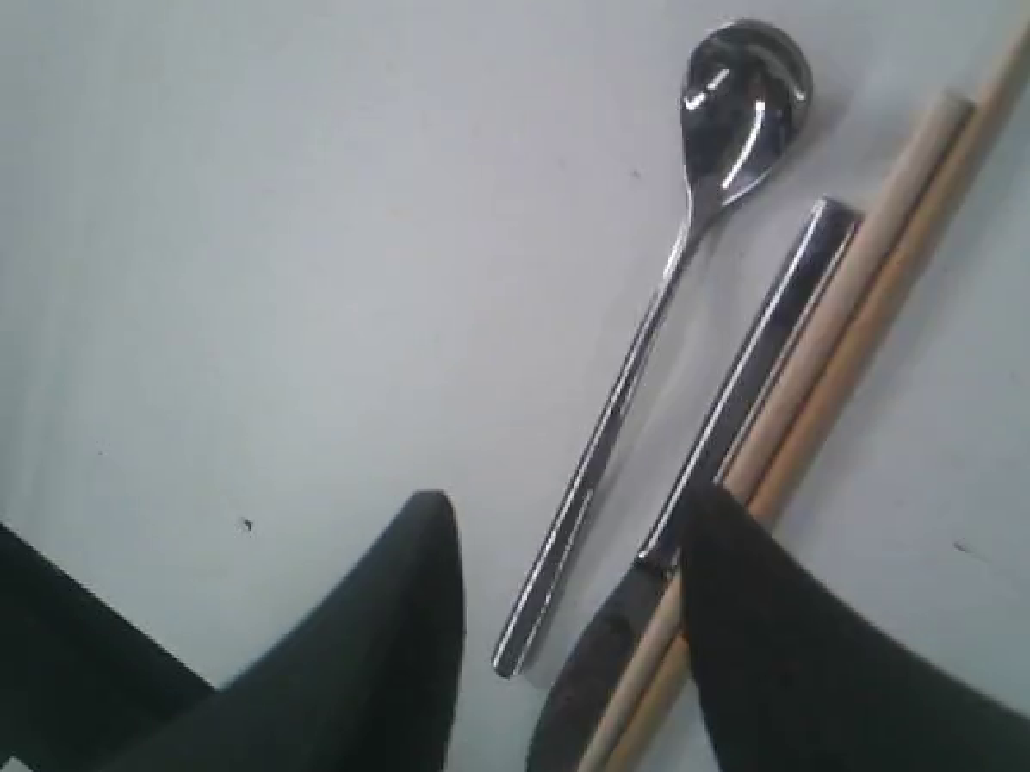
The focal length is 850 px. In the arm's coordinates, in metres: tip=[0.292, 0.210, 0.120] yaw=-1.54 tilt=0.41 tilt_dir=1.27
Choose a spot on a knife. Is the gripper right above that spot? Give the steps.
Knife: at (741, 397)
Where the gripper would land: (713, 403)
Gap right in the image ≈ 0.008 m
Gap up in the image ≈ 0.003 m
Image right, in the arm's axes = (cos(yaw), sin(yaw)) = (cos(-1.54), sin(-1.54)) = (0.031, -1.000)
Image up, in the arm's axes = (-sin(yaw), cos(yaw)) = (1.000, 0.031)
Move = gap right · image right + gap up · image up = 0.008 · (0.031, -1.000) + 0.003 · (1.000, 0.031) = (0.003, -0.008) m
Goal = tip + move = (0.292, 0.210) + (0.003, -0.008) = (0.295, 0.202) m
Distance to move = √(0.003² + (-0.008)²) = 0.009 m
Lined up (within 0.02 m)? 0.009 < 0.02, so yes
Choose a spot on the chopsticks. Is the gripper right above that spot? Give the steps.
Chopsticks: at (875, 295)
Where the gripper would land: (713, 403)
Gap right in the image ≈ 0.038 m
Gap up in the image ≈ 0.032 m
Image right, in the arm's axes = (cos(yaw), sin(yaw)) = (cos(-1.54), sin(-1.54)) = (0.031, -1.000)
Image up, in the arm's axes = (-sin(yaw), cos(yaw)) = (1.000, 0.031)
Move = gap right · image right + gap up · image up = 0.038 · (0.031, -1.000) + 0.032 · (1.000, 0.031) = (0.033, -0.037) m
Goal = tip + move = (0.292, 0.210) + (0.033, -0.037) = (0.325, 0.173) m
Distance to move = √(0.033² + (-0.037)²) = 0.050 m
Lined up (within 0.02 m)? 0.050 ≥ 0.02, so no
